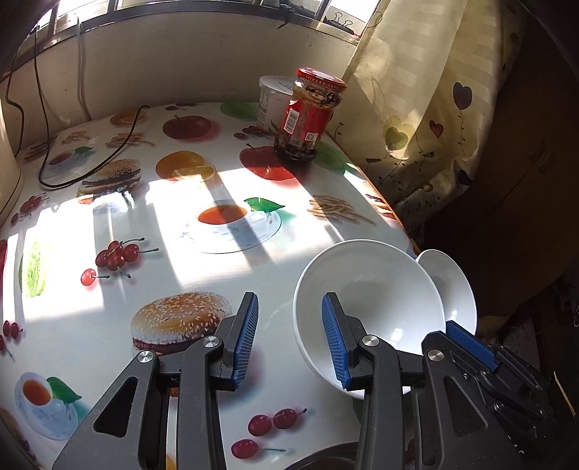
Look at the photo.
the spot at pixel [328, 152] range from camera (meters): 0.35
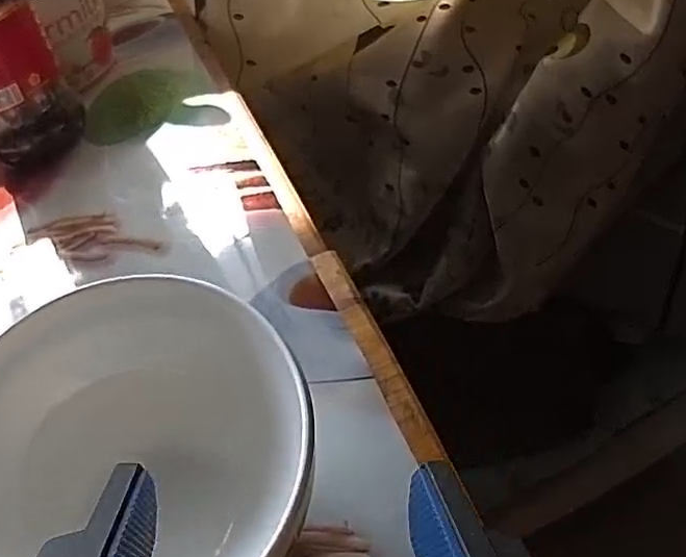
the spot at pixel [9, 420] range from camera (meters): 0.16
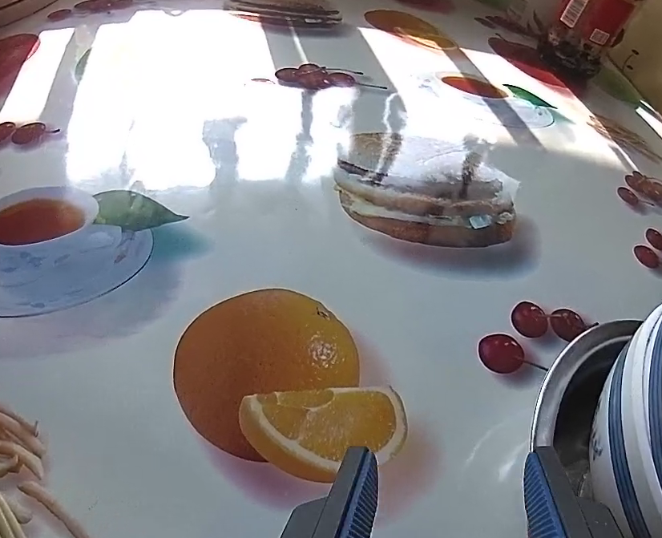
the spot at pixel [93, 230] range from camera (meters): 0.19
